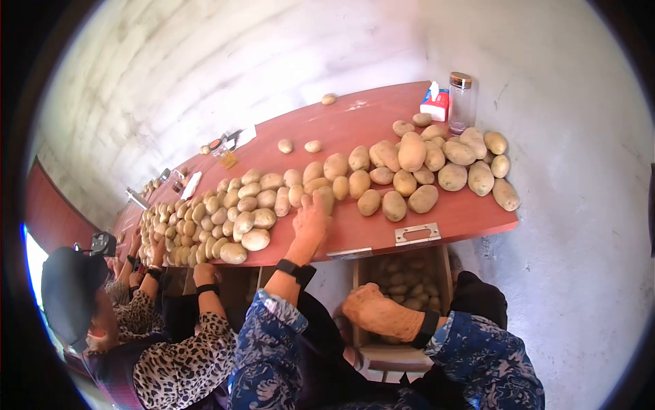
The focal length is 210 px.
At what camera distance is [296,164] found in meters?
0.67

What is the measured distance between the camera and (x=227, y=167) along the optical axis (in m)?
0.78

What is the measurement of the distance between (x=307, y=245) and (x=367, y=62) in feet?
2.64

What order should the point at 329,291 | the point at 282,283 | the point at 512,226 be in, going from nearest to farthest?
1. the point at 282,283
2. the point at 512,226
3. the point at 329,291

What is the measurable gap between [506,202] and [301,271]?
1.599ft

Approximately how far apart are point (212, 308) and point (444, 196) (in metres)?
0.61

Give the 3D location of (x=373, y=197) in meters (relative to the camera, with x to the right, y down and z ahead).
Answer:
(0.061, -0.032, 0.474)

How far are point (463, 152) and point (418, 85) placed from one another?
0.59 m

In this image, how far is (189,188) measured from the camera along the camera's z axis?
0.80 meters

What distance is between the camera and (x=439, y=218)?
17.59 inches

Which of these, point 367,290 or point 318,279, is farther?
point 318,279

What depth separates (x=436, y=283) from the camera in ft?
2.15

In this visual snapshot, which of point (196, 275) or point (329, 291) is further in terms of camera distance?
point (329, 291)

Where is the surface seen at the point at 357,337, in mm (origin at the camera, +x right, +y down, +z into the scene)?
(28, 339, 492)

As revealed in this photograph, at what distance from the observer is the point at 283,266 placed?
34.4cm

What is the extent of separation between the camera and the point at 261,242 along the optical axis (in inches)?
19.82

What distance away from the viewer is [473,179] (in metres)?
0.43

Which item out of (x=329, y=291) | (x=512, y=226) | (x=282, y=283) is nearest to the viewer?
(x=282, y=283)

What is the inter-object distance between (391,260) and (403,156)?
51.5 cm

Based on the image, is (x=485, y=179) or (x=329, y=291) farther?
(x=329, y=291)

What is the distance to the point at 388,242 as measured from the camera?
1.469 ft

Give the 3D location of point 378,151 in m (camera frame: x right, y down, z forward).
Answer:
(0.080, -0.150, 0.505)

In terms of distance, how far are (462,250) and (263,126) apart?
1078 millimetres
